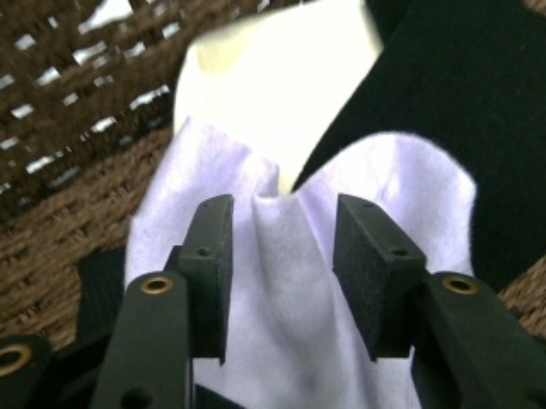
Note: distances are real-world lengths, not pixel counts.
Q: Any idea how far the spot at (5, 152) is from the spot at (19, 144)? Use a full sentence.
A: The spot at (19, 144) lies at a distance from the spot at (5, 152) of about 0.006 m.
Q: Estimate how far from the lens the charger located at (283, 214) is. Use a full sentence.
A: I can't spot any charger.
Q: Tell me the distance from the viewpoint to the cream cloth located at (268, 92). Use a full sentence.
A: The distance between the camera and the cream cloth located at (268, 92) comes out to 0.137 m.
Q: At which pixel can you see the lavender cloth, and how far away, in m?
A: (294, 297), 0.110 m
